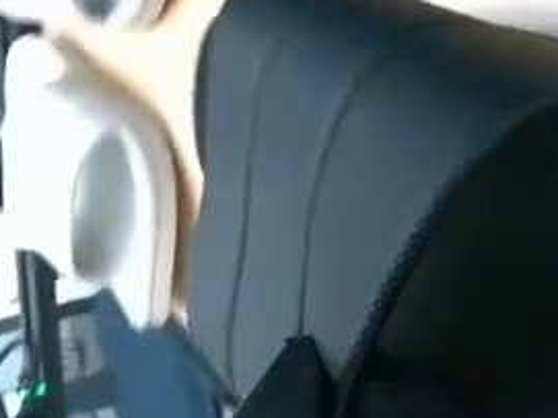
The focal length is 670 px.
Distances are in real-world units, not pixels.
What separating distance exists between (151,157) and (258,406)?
26.7 cm

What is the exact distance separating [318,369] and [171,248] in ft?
0.796

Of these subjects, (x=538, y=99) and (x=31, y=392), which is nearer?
(x=538, y=99)

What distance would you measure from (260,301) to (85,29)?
352 mm

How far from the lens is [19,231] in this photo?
1.273 ft

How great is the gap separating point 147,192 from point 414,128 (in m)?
0.247

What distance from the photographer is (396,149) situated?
0.099 metres

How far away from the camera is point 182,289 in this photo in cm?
34.6

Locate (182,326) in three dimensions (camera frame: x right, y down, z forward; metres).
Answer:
(-0.053, 0.065, 0.365)

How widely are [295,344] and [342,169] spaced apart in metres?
0.029

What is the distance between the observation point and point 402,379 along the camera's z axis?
0.090 m

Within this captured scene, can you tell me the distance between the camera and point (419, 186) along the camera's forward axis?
92 mm

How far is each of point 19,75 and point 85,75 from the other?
0.233 feet

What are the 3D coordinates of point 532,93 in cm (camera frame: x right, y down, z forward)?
(3.4, -1.5, 9.2)

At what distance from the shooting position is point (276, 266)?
0.125 m

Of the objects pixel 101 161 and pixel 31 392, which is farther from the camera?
pixel 31 392

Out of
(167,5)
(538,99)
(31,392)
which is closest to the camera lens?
(538,99)

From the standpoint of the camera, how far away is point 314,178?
0.115 m

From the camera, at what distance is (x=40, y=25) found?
51.5 cm

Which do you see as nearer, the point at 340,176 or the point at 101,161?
the point at 340,176

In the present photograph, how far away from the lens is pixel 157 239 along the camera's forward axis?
32.7cm

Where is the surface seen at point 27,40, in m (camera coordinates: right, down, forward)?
(-0.172, -0.115, 0.465)

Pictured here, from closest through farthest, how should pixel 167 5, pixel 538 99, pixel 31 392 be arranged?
pixel 538 99 → pixel 167 5 → pixel 31 392
